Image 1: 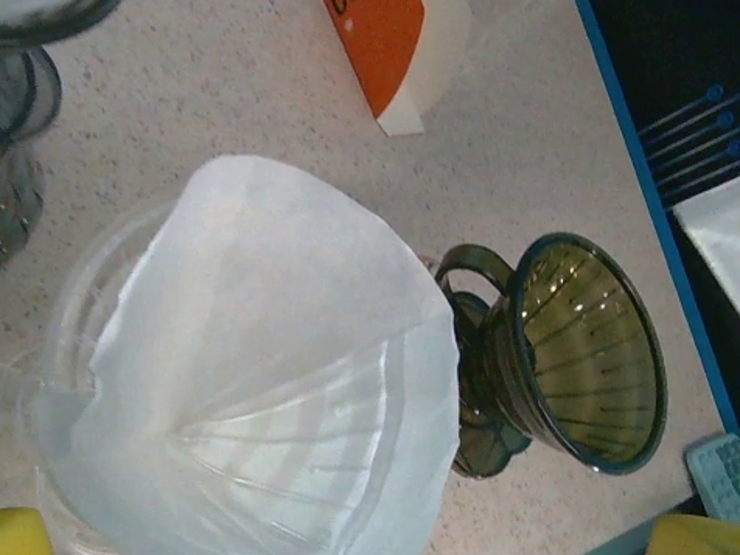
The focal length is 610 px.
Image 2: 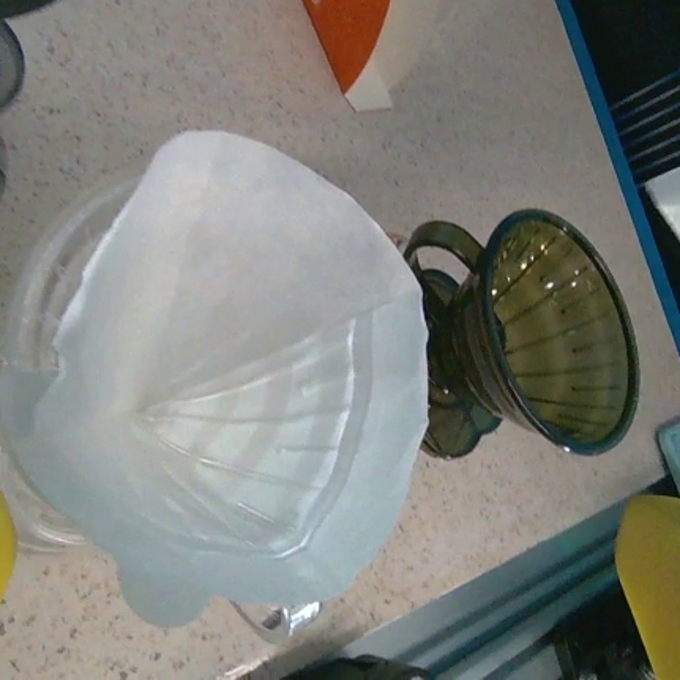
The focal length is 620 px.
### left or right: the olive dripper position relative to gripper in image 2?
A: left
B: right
B

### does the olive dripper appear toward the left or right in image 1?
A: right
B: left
A

